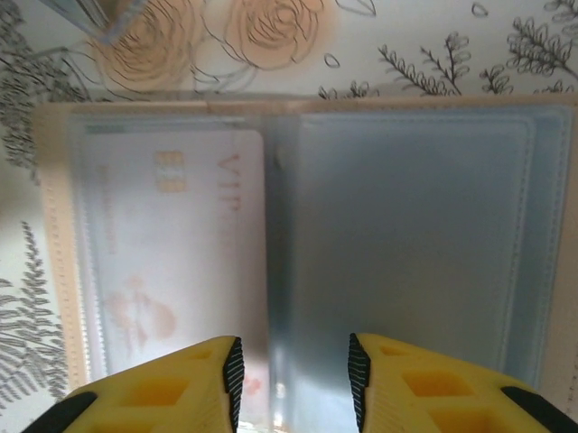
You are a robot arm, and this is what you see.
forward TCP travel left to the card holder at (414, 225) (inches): 0.4
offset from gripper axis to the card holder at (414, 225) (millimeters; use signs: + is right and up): 29, 33
